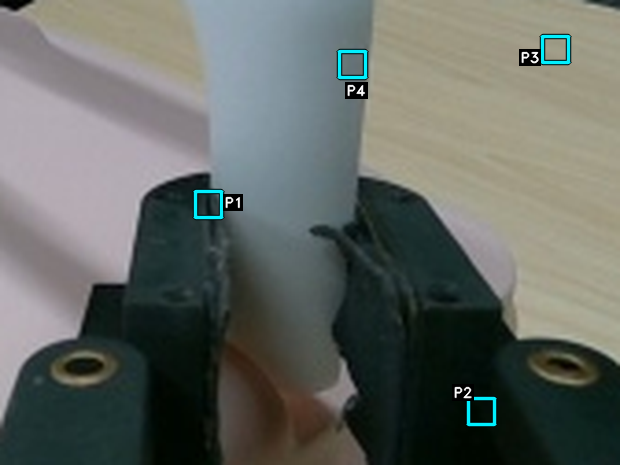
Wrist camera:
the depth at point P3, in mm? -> approximately 492 mm
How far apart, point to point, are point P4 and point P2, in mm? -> approximately 36 mm
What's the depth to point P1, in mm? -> approximately 90 mm
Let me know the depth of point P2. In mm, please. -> approximately 76 mm
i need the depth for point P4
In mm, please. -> approximately 83 mm
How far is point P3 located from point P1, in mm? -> approximately 444 mm
